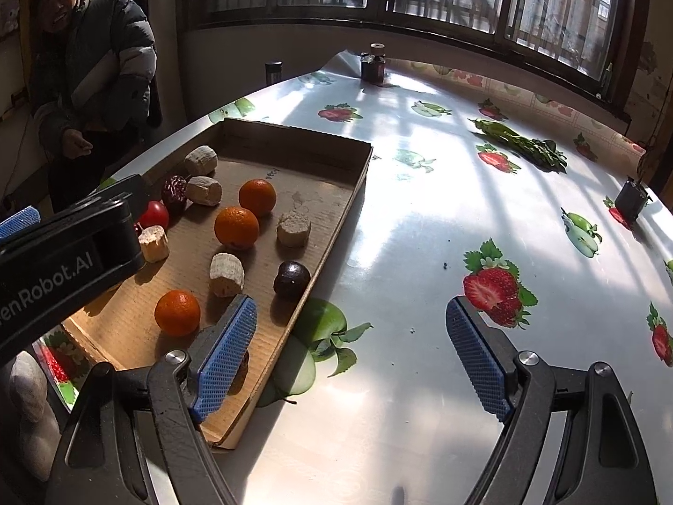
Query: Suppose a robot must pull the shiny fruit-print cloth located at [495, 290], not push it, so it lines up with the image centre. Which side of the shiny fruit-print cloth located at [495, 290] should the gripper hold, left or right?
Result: left
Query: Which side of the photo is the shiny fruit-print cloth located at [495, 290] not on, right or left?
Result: left
